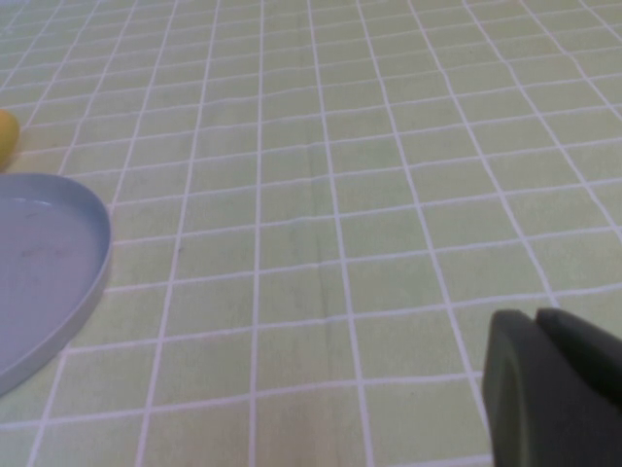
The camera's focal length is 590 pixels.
In this photo, of the surface at 190,53 and the grey-blue plate located at 39,264, the one closer to the camera is the grey-blue plate located at 39,264.
Relative to the camera, the surface at 206,333 sits at a depth of 0.311 m.
The surface at 380,369 lies at roughly 0.283 m from the camera.
By my estimate, the surface at 320,21 is 0.584 m from the camera.
As the crow flies, the grey-blue plate located at 39,264 to the surface at 190,53 is 0.286 m.
Of the surface at 166,177 and the surface at 51,45, the one in front from the camera's view is the surface at 166,177.
From the surface at 380,369 to the surface at 320,21 it is 0.412 m.
